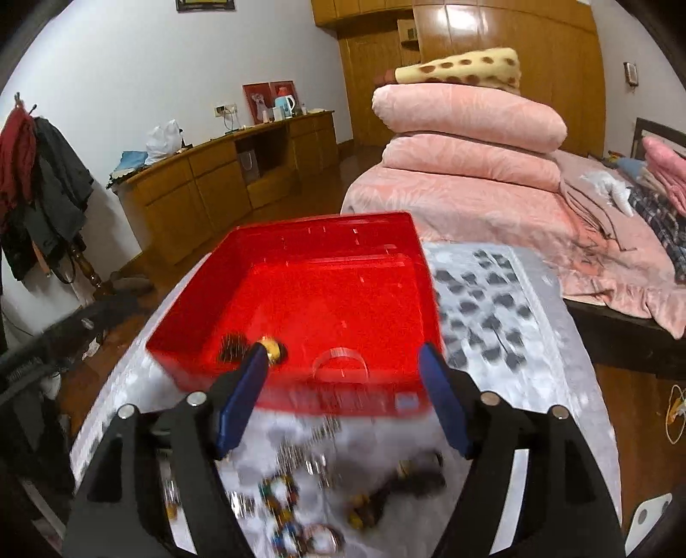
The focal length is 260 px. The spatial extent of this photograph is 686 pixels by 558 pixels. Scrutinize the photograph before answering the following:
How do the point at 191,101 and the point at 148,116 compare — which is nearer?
the point at 148,116

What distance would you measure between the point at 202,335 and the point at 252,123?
247.1 centimetres

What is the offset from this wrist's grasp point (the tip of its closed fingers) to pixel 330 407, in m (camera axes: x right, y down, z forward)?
(-0.011, 0.055, 0.047)

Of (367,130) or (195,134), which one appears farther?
(367,130)

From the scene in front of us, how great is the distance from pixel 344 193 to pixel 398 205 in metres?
1.374

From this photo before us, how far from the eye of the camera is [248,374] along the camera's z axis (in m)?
0.087

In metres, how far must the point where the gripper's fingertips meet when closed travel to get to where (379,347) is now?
0.122

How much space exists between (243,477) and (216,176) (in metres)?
1.729

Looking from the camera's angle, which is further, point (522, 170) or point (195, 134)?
point (195, 134)

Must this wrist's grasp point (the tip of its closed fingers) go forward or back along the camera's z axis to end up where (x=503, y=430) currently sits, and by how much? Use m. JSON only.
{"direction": "back", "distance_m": 0.074}

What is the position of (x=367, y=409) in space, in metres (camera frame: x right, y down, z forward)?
(0.017, 0.092, 0.173)

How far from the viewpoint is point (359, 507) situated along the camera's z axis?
12.2cm

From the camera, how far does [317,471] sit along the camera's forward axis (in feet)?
0.514

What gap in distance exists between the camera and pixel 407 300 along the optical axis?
29.0cm

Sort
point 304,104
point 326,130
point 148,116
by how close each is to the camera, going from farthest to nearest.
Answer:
point 304,104, point 326,130, point 148,116

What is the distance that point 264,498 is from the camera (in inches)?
5.45

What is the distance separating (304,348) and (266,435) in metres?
0.096

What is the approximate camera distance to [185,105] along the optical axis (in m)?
1.415

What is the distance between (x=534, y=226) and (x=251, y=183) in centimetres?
179.7

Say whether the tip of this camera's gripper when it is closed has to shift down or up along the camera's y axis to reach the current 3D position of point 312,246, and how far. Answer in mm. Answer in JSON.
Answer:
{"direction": "up", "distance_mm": 84}

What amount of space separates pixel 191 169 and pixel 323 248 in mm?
1446

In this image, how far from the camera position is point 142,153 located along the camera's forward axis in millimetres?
1192

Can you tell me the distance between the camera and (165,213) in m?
1.229

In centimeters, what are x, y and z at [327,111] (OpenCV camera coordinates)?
(-17.0, -173.8, 229.5)

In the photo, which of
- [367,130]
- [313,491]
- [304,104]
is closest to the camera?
[313,491]

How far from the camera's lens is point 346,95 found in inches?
126.59

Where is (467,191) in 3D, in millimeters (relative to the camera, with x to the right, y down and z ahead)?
(357, -261, 669)
